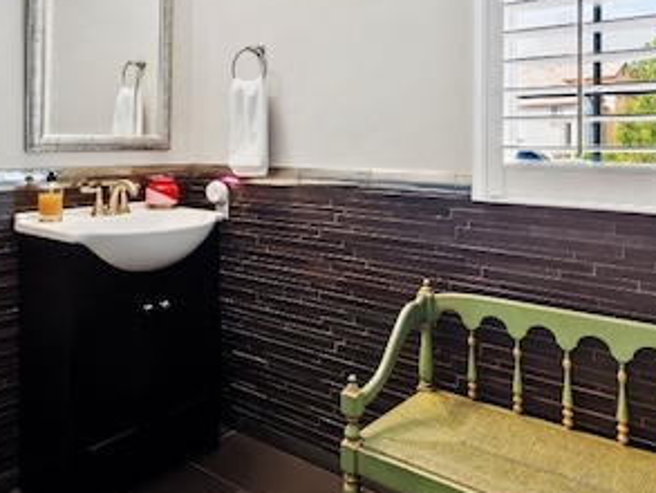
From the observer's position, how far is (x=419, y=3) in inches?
77.5

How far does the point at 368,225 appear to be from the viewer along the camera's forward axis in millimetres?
2169

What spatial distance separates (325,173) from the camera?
226cm

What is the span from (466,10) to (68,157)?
1509mm

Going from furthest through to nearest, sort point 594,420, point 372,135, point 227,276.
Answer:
point 227,276 → point 372,135 → point 594,420

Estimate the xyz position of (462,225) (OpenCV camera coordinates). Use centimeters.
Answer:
(41, -8, 196)

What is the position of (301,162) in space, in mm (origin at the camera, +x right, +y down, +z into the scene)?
(-107, -327, 2342)

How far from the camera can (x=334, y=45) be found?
2.19 m

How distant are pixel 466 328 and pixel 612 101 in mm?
775

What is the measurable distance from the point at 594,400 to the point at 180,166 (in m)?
1.77

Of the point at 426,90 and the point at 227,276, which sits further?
the point at 227,276

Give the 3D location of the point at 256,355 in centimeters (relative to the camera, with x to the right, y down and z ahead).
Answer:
(-29, 42, 254)

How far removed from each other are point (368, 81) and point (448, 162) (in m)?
0.42

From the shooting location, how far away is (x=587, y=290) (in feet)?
5.84

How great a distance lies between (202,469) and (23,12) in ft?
5.74

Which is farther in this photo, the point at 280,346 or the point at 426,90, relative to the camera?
the point at 280,346

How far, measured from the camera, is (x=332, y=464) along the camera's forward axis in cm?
238

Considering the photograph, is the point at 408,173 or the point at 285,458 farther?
the point at 285,458

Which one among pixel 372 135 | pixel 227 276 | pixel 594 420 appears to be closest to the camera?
pixel 594 420

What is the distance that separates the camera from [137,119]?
2.45 m

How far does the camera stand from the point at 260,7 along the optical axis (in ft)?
7.79

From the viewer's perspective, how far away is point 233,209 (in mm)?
2519

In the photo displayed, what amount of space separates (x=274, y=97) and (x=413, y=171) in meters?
0.68
